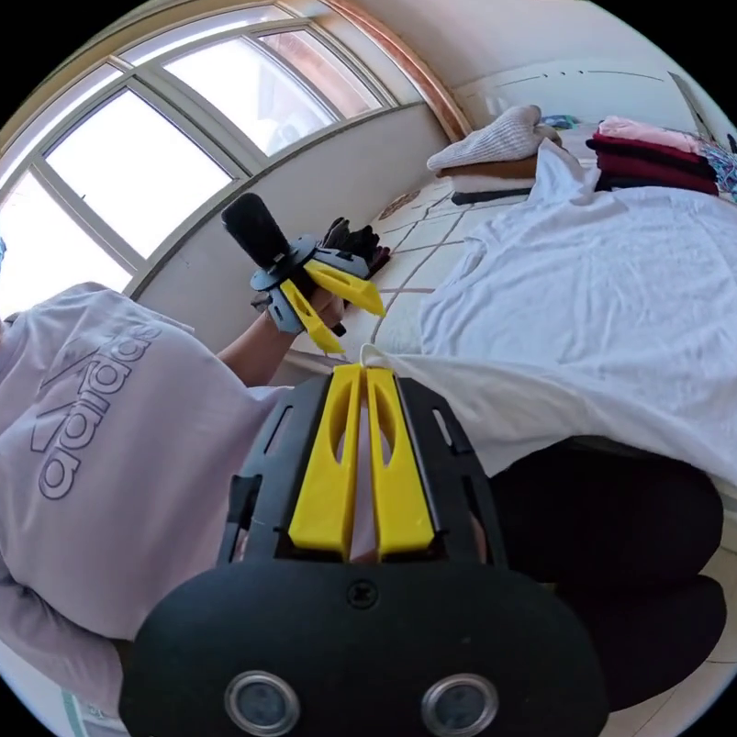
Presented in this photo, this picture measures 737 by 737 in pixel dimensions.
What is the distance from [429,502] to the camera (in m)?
0.063

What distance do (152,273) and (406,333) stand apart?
106.4cm

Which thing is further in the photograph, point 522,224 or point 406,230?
point 406,230

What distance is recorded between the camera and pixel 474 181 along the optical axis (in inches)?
25.50

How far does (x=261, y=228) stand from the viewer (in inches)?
9.52

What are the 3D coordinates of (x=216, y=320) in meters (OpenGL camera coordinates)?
(-0.659, 0.223, -1.006)

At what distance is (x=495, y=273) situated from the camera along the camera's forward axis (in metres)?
0.424

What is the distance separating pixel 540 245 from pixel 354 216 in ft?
3.771

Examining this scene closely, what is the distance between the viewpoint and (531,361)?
290 millimetres

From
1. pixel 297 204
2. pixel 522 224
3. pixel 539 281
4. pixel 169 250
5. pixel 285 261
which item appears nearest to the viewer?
pixel 285 261

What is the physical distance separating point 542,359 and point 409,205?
1125 millimetres

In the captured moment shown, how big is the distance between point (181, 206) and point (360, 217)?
3.074 feet

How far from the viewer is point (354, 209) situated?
1.291 m

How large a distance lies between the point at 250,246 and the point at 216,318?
0.930m

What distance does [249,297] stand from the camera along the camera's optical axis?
108.0 centimetres

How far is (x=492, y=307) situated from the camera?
15.08 inches

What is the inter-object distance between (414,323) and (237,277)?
90.8cm

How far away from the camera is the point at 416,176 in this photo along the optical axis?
58.91 inches

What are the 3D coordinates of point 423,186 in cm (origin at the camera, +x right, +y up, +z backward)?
(30.2, 102.5, -124.3)

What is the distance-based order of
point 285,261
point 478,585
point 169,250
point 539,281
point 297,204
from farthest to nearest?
point 297,204, point 169,250, point 539,281, point 285,261, point 478,585

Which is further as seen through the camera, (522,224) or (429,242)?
(429,242)

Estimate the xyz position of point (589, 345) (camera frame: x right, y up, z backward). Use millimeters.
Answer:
(273, 38, -250)
